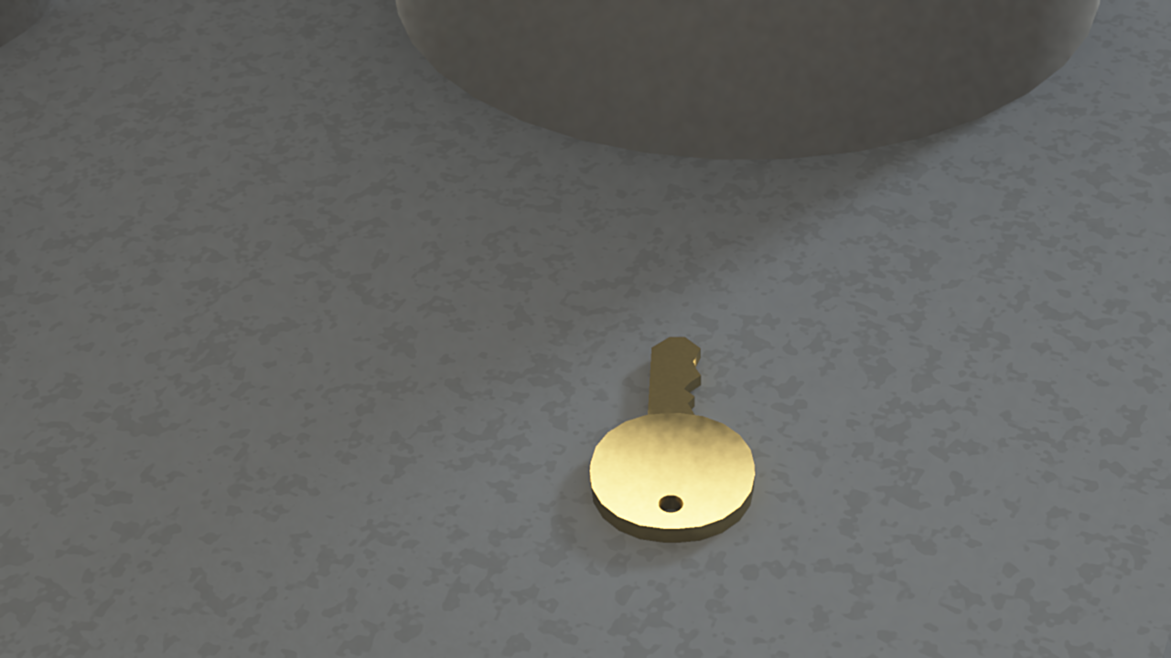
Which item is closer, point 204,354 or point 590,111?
point 204,354

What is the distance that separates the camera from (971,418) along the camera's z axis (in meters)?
0.284

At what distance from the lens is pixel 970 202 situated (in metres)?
0.331

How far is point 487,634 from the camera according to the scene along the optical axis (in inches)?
9.94

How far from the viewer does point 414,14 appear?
1.232 ft

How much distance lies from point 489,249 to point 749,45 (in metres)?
0.063

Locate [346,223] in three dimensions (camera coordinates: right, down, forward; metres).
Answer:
(-0.046, -0.021, 0.333)

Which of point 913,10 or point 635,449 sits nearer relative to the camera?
point 635,449

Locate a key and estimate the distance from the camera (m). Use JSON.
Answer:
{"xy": [672, 461], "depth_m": 0.274}

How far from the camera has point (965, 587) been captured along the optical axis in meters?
0.256

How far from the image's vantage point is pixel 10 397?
0.298 meters

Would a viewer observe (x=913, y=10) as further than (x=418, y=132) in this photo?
No

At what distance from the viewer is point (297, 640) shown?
25.3 cm

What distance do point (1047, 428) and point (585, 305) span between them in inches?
3.30

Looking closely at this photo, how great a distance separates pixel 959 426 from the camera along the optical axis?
0.928 feet

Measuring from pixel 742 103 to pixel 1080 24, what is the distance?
84 mm

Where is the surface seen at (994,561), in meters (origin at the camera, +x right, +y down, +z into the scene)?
(0.062, 0.035, 0.260)

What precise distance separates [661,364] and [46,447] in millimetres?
104
